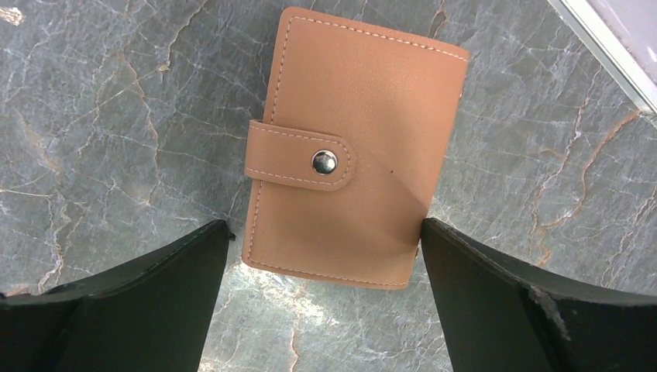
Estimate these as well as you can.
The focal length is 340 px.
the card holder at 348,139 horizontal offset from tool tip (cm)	0.9 right
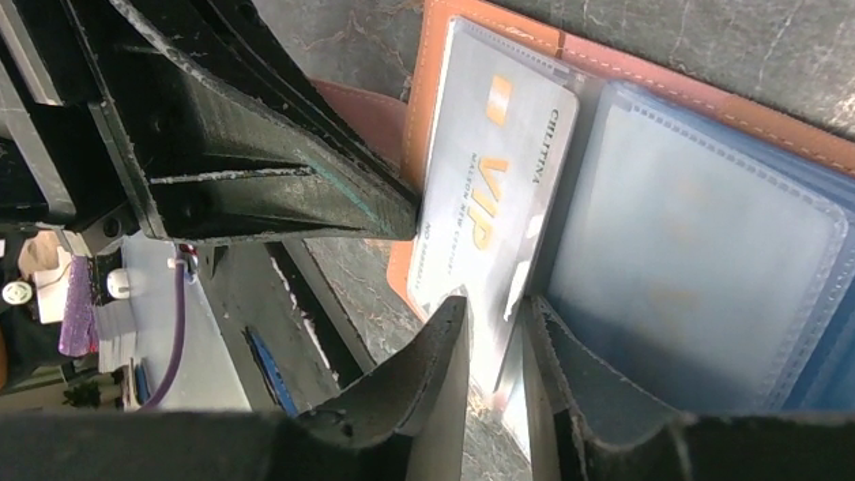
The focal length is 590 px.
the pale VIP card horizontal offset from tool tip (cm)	0.2 right
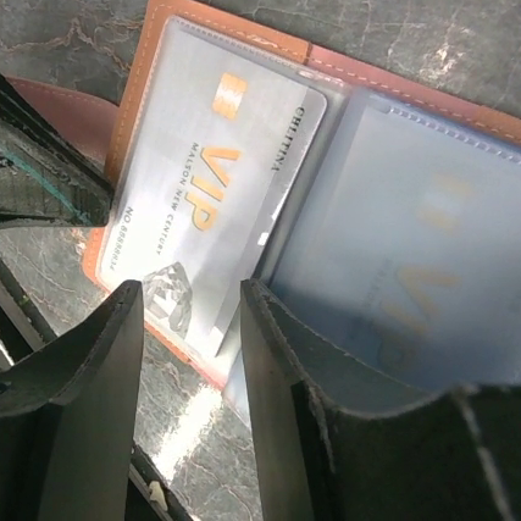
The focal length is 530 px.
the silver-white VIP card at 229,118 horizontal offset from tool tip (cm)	1.0 right
